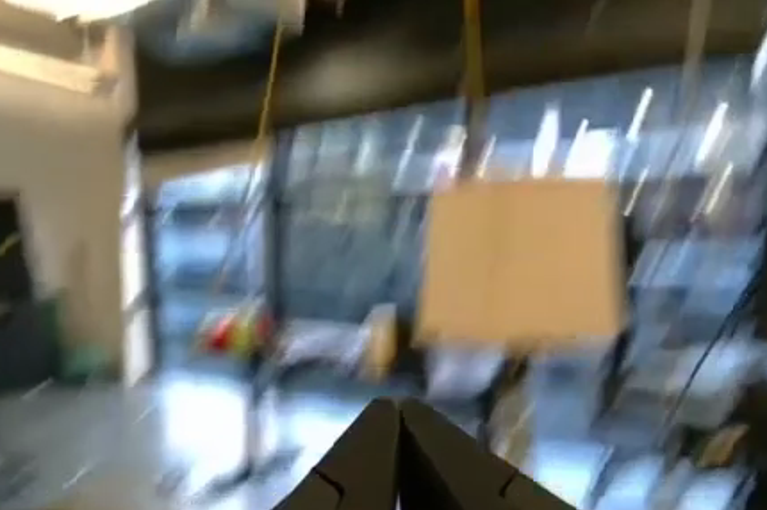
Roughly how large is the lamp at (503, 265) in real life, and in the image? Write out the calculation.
Actual size ≈ 23.6 cm
Endpoints: (421, 265), (623, 265)
Apparent size = 623 - 421 = 202 px
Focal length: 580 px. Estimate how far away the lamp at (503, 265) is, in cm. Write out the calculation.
Depth = focal length × actual size / apparent size = 580 × 23.6 / 202 = 67.8 cm
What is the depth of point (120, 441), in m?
3.59
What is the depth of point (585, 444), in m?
3.08
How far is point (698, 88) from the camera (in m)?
2.56
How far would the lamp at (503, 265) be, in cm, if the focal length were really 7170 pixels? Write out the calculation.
Depth = focal length × actual size / apparent size = 7170 × 23.6 / 202 = 837.7 cm
